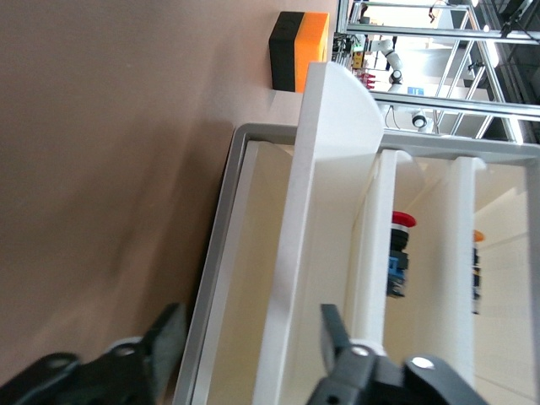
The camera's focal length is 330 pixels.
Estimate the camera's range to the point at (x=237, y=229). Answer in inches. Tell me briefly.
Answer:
Looks like 12.0in.
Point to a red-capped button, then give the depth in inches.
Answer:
(x=401, y=222), 12.0in
